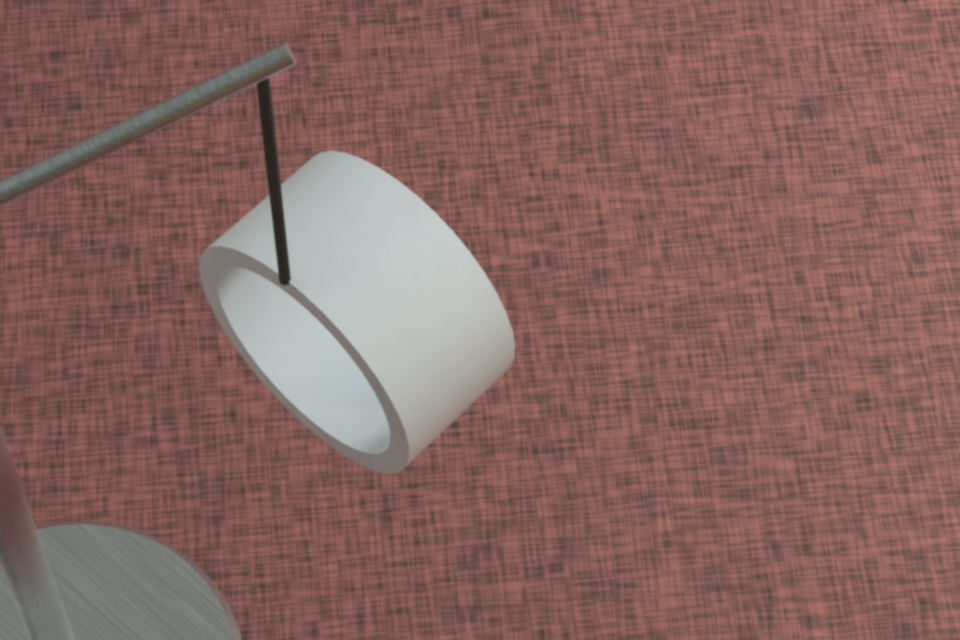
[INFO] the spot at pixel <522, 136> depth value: 1.045 m.
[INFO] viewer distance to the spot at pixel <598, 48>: 1.070 m.
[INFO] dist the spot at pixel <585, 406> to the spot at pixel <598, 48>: 0.182 m.
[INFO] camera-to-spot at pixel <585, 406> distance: 0.979 m.
